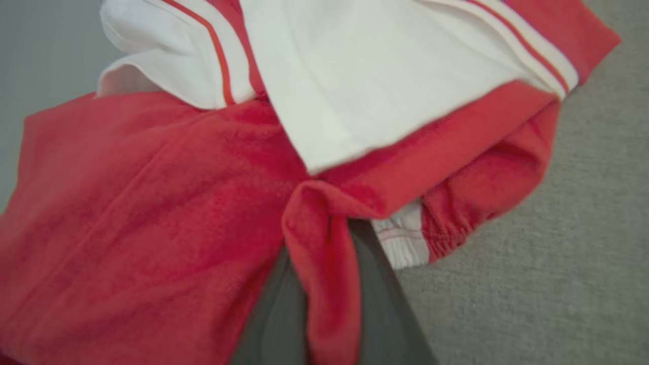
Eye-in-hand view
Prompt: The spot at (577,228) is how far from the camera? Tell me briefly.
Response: Estimated at 0.088 m.

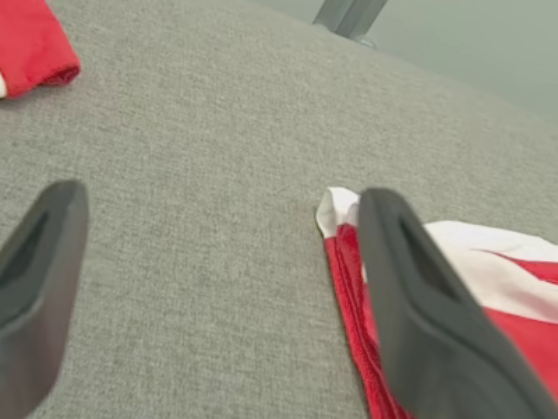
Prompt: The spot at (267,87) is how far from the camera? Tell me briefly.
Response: Estimated at 0.321 m.

